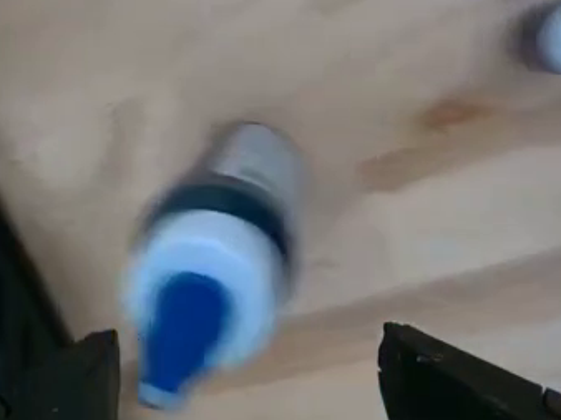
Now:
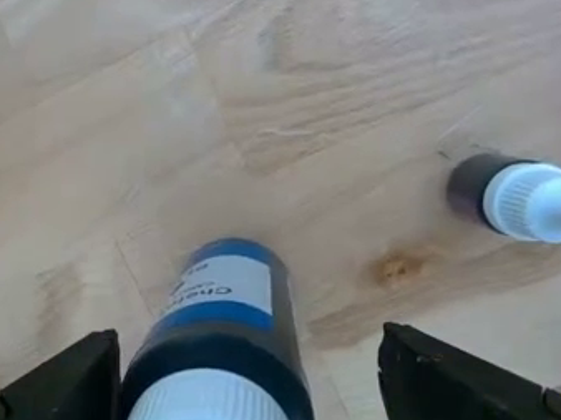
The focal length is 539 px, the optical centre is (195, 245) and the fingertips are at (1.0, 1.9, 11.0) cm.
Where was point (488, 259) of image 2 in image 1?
[540, 113]
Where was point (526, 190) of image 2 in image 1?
out of view
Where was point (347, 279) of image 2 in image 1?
[400, 124]
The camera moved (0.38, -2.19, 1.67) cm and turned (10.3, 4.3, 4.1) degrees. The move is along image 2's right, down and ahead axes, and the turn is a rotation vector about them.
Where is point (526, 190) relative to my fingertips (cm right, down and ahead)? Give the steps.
Match in image 1: out of view, so can't triangulate
Depth ≈ 12.0 cm
Right of the camera ≈ 7.5 cm
Down from the camera ≈ -1.3 cm
Offset = (right, down, depth) − fingertips = (7.5, -1.3, 12.0) − (1.0, 1.9, 11.0) = (6.5, -3.2, 1.0) cm
Between the fingers? no
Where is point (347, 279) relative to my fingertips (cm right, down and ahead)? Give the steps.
Match in image 1: (400, 124)
Lens distortion: small
Corrected for the turn = (400, 124) rotated by (-10.3, -4.3, -4.1) degrees = (345, 212)
Disparity in y = 212 − 279 = -67 px
Pixels from centre = 212 − 245 = -33 px
Depth = (focal length × move down − pixels from centre × move ahead) / disparity = (539 × (-2.19) − (-33) × 1.67) / (-67) = (-1180.41 − (-55.11)) / (-67) = -1125.3 / (-67) = 16.8 cm
Right of the camera = (x − centre x) × depth / focal length = (347 − 195) × 16.8 / 539 = 4.7 cm
Down from the camera = (y − centre y) × depth / focal length = (279 − 245) × 16.8 / 539 = 1.1 cm
Offset = (right, down, depth) − fingertips = (4.7, 1.1, 16.8) − (1.0, 1.9, 11.0) = (3.7, -0.8, 5.8) cm
Between the fingers? no
